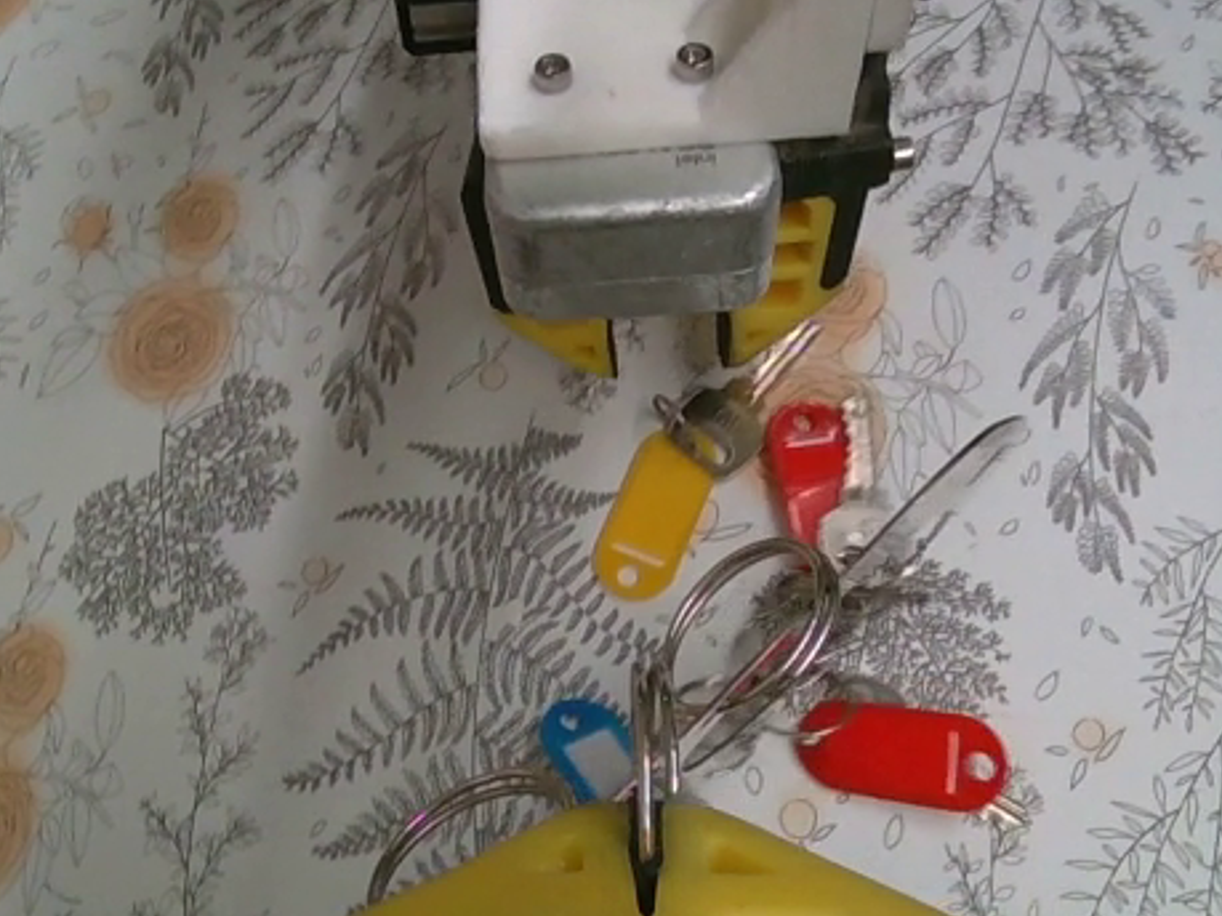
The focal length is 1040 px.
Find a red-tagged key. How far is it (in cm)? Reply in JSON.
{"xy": [879, 752], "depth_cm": 24.4}
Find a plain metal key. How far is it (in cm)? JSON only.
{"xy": [714, 424], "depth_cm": 27.8}
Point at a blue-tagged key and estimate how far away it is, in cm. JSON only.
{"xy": [584, 733], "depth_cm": 25.9}
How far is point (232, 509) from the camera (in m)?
0.296
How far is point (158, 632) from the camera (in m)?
0.288
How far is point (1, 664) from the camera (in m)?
0.293
